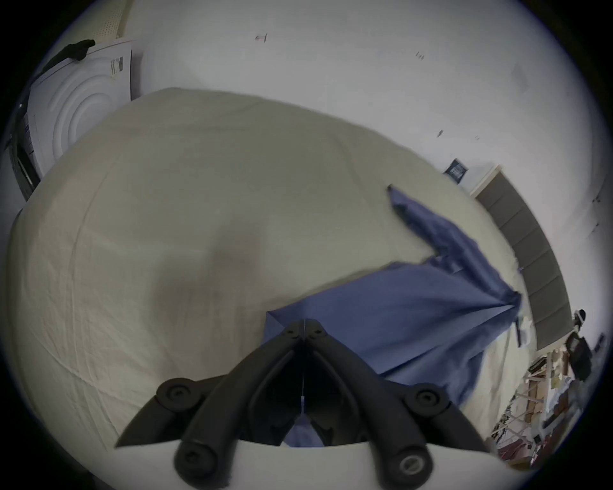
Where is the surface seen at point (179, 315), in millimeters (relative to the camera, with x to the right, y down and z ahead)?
(-105, 58, 119)

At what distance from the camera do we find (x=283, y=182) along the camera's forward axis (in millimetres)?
241

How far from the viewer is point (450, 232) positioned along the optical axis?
0.290m

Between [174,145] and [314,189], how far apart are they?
0.808 feet

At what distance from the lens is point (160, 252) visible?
0.137m

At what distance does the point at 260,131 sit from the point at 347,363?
38.8 cm

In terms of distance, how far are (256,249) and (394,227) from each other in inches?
8.79

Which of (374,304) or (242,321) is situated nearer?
(242,321)

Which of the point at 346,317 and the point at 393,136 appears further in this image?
the point at 393,136

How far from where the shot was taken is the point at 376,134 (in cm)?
63.7

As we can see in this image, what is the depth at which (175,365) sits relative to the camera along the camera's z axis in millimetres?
97

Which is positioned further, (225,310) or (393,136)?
(393,136)

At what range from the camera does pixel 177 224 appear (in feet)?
0.515

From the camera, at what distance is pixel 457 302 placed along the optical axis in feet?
0.676

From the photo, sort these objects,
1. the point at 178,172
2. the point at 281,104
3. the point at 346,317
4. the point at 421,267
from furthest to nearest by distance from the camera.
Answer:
the point at 281,104 > the point at 421,267 > the point at 178,172 > the point at 346,317

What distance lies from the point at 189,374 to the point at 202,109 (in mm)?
512

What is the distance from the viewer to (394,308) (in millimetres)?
183

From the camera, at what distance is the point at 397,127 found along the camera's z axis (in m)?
0.687

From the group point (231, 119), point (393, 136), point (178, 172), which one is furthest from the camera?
point (393, 136)

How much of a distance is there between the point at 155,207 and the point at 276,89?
748 mm

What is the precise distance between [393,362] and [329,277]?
114 millimetres

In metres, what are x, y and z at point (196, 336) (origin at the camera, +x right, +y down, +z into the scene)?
(-0.088, 0.073, 0.116)

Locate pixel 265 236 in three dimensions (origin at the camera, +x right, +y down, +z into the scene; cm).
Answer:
(-4.4, -0.9, 18.6)
